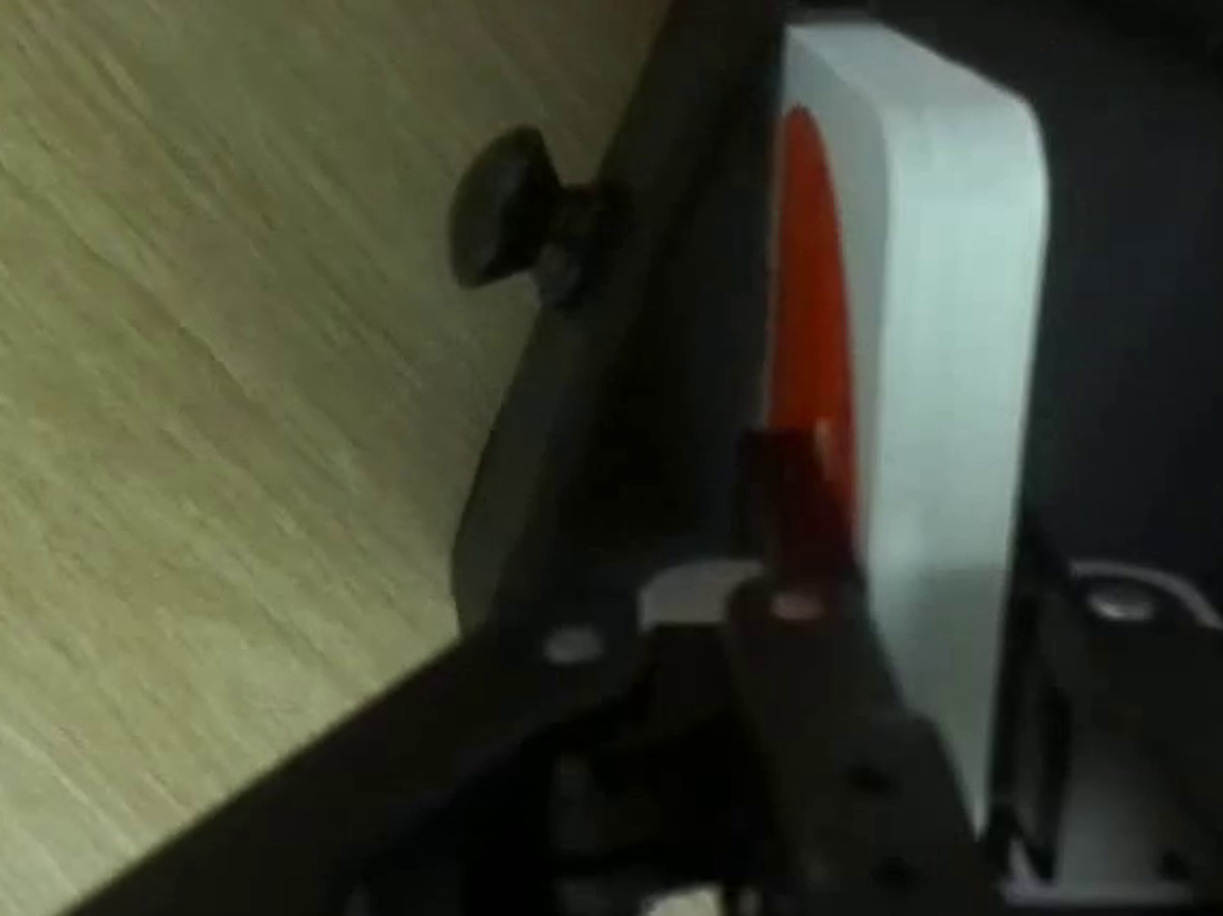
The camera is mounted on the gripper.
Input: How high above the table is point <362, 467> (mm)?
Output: about 0 mm
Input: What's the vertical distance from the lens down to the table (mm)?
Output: about 252 mm
